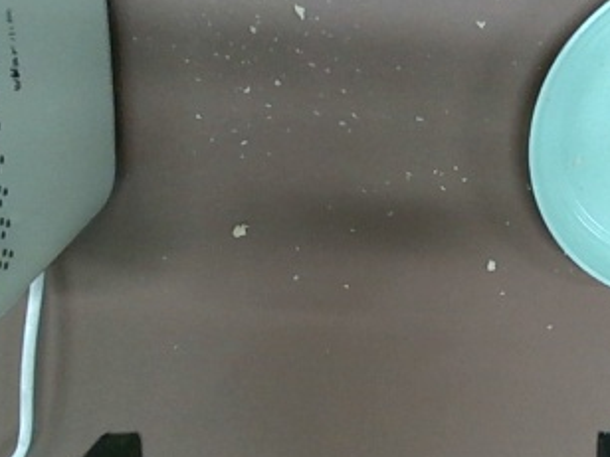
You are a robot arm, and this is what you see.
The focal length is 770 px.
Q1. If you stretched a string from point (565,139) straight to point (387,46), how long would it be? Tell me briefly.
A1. I get 4.5in.

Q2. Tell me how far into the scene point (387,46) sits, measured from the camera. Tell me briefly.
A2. That's 16.3in.

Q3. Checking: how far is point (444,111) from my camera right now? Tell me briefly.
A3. 16.7in or so.

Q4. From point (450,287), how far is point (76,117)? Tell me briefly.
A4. Estimated: 9.2in.

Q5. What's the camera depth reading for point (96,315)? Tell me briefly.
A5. Looks like 19.6in.

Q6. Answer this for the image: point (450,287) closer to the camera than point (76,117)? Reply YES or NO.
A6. NO.

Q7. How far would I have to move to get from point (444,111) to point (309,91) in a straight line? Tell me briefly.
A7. Close to 3.0in.

